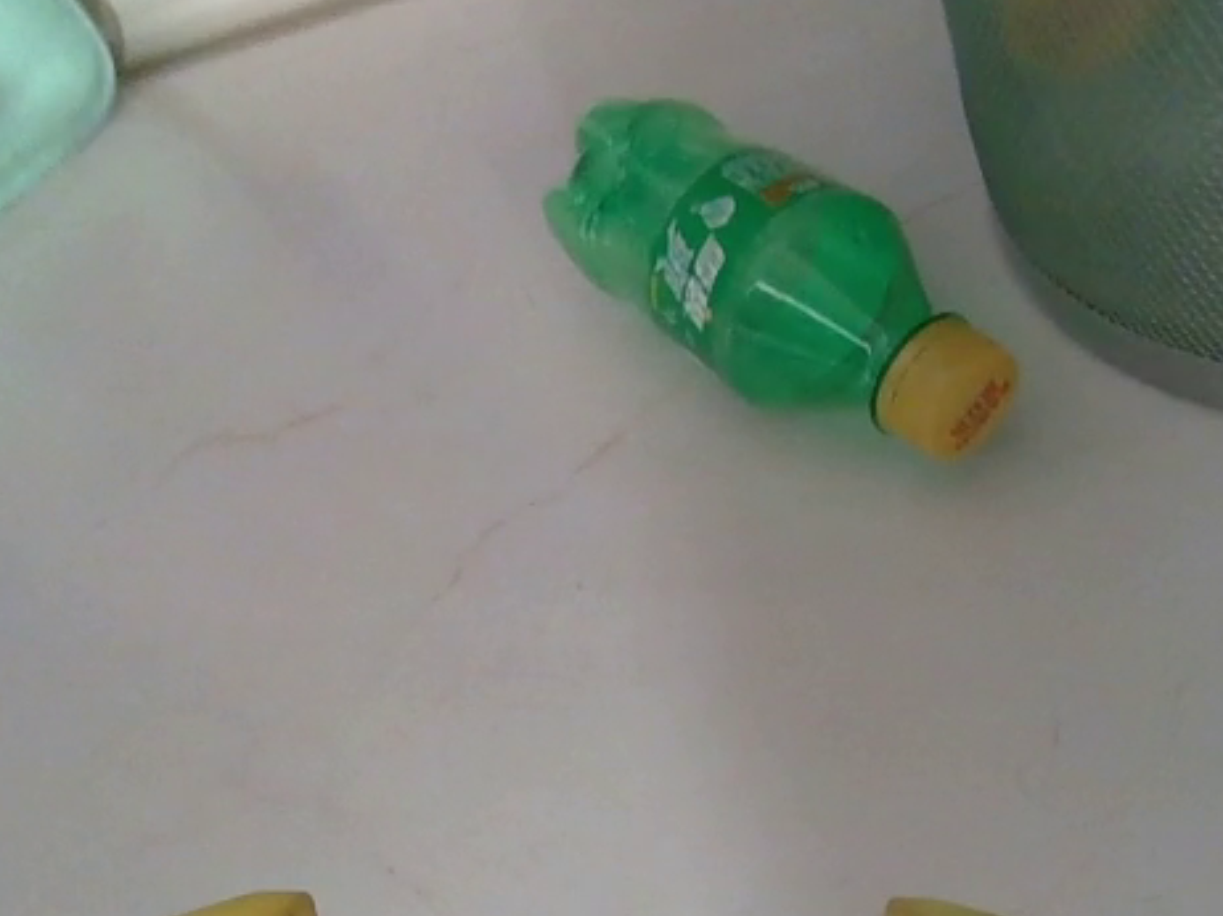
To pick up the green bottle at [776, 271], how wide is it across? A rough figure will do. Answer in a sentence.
Width-wise, the green bottle at [776, 271] comes in at 2 in.
